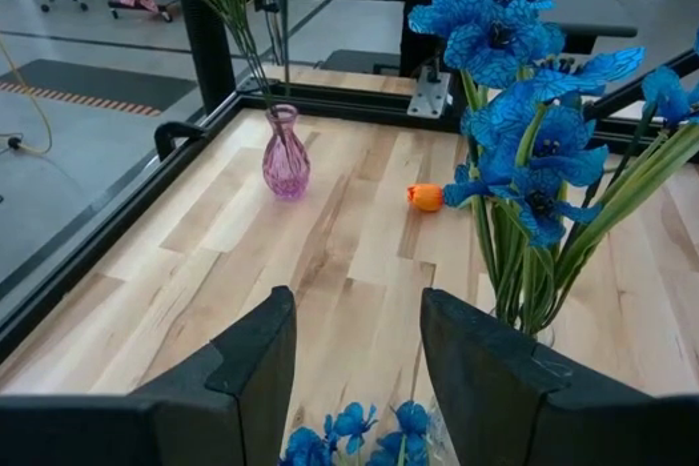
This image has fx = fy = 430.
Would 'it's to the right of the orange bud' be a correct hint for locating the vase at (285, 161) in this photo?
no
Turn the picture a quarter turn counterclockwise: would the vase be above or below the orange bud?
below
